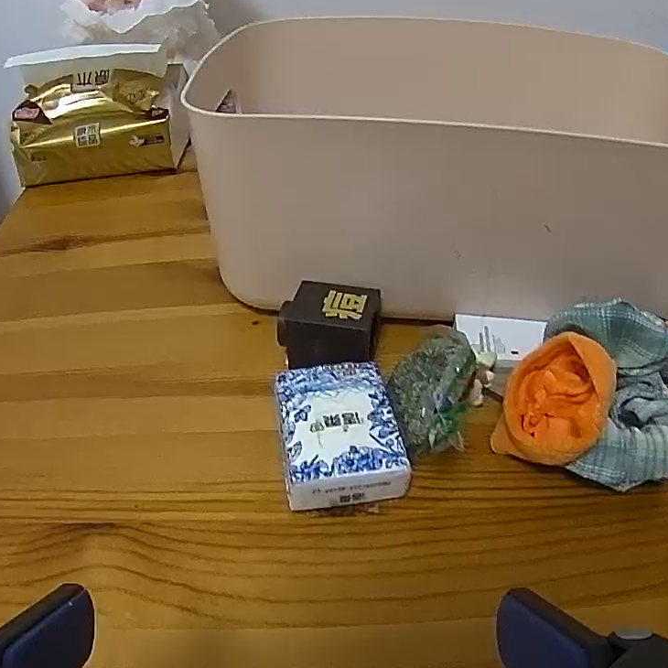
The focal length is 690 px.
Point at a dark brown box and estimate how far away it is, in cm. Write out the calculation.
Pixel: (331, 319)
Edges: (277, 322), (377, 330)
Span in pixels = sqrt((377 - 277)^2 + (330 - 322)^2) = 100 px
Physical span ≈ 4.5 cm
Distance = focal length * physical span / span in pixels = 690 * 4.5 / 100 = 31.1 cm
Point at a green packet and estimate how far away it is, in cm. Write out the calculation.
Pixel: (430, 388)
Edges: (422, 342), (455, 448)
Span in pixels = sqrt((455 - 422)^2 + (448 - 342)^2) = 111 px
Physical span ≈ 4.6 cm
Distance = focal length * physical span / span in pixels = 690 * 4.6 / 111 = 28.6 cm
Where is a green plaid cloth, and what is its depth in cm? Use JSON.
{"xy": [636, 420], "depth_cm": 27.4}
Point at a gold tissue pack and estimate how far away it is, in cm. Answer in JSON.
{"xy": [91, 132], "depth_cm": 46.6}
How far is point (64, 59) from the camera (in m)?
0.438
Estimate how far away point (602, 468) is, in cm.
25.4
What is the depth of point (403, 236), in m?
0.296
